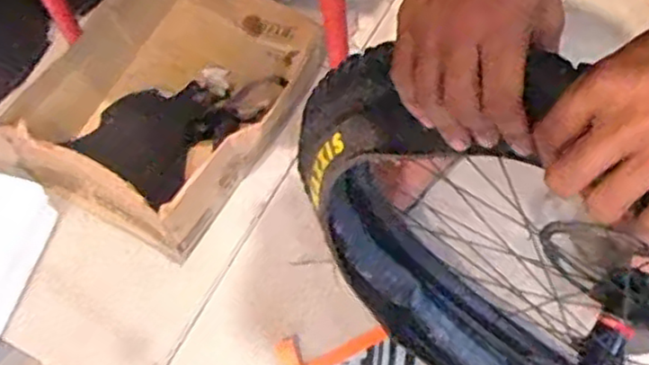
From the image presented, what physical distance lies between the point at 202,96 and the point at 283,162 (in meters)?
0.162

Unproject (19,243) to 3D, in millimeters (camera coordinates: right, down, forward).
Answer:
(-426, 84, 998)

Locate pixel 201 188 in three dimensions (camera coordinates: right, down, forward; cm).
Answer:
(-16.8, 0.7, 96.4)

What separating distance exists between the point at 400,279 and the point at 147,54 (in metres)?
0.562

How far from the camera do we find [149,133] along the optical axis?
1067 millimetres

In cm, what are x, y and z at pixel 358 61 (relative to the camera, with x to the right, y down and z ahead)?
(2.5, -8.8, 49.4)

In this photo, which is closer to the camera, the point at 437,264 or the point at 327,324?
the point at 437,264

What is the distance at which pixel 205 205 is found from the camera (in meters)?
0.988

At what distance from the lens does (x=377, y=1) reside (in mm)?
1195

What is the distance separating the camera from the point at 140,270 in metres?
1.021

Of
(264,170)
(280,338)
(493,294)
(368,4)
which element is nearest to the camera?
(493,294)

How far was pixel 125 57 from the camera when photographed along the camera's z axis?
111.8 centimetres

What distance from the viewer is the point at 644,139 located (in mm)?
307

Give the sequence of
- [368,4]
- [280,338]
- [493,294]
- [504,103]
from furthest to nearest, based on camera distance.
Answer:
[368,4] → [280,338] → [493,294] → [504,103]

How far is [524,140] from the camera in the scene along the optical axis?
39.2cm

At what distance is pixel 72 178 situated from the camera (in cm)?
103.0

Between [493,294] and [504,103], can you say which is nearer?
[504,103]

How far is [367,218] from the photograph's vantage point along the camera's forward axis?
85.4 centimetres

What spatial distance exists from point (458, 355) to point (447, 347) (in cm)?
1.8

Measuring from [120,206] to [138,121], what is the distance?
5.46 inches

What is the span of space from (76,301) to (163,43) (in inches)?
16.64

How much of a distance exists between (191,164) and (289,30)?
0.834 feet

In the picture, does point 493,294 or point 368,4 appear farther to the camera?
point 368,4
